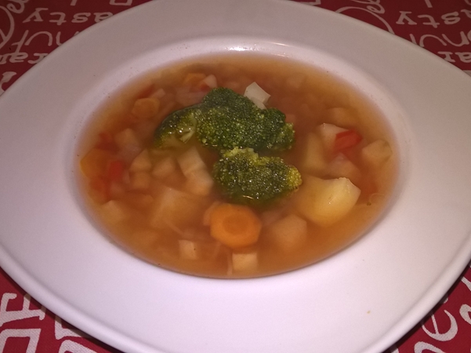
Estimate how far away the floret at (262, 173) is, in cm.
23.6
